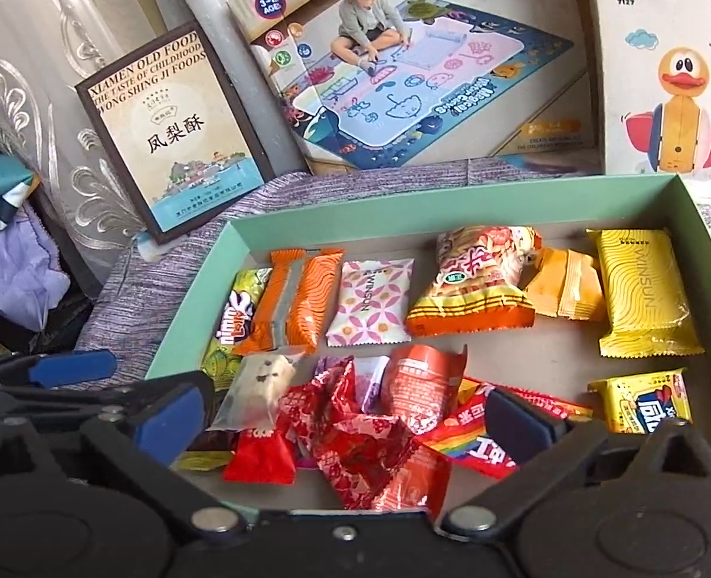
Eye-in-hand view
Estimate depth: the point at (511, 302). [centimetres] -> 25.3 cm
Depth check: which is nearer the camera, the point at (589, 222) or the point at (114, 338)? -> the point at (589, 222)
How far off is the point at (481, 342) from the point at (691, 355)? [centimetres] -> 14.3 cm
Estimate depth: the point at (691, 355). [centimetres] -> 21.1 cm
